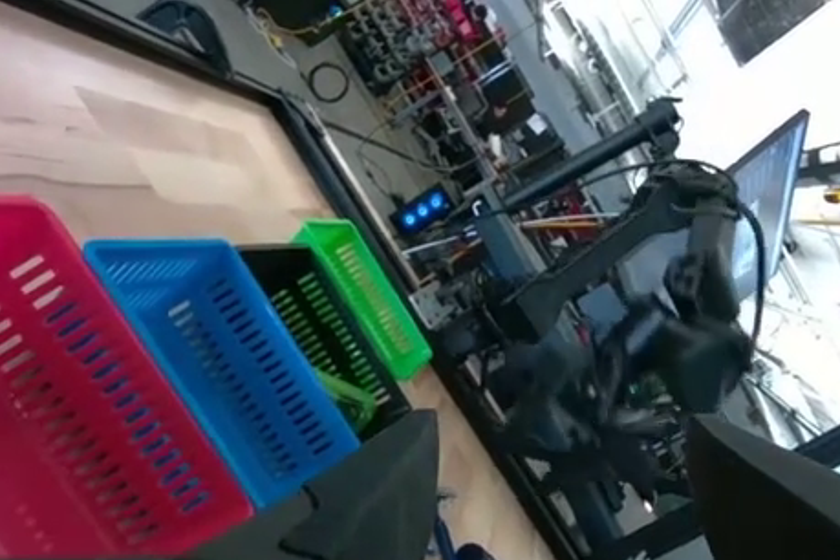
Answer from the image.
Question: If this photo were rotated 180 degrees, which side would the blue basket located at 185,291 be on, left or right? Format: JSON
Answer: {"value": "right"}

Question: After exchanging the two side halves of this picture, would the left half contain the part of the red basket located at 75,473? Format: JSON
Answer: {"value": "no"}

